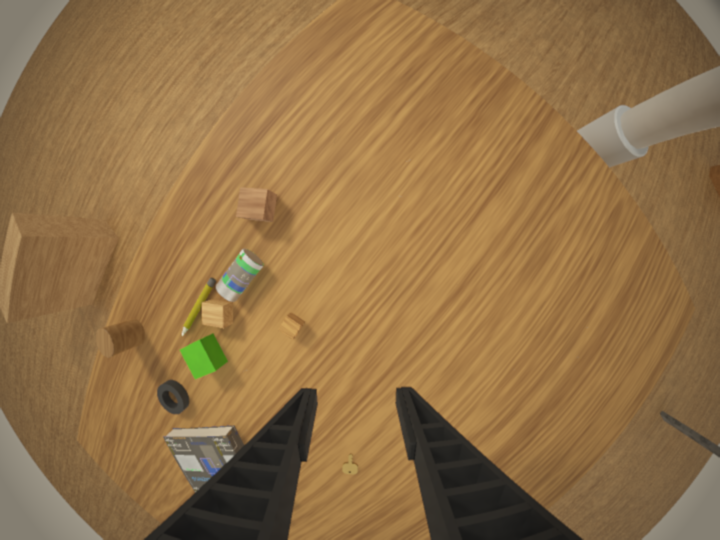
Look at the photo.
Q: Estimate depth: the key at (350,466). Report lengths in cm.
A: approximately 38.3 centimeters
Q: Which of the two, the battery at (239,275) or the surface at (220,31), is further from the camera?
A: the surface at (220,31)
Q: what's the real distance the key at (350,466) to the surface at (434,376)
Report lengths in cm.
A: approximately 18.9 centimeters
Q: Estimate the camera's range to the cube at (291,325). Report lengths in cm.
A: approximately 35.4 centimeters
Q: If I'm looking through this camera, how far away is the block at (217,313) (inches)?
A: approximately 13.8 inches
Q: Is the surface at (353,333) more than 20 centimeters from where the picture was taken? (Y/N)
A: Y
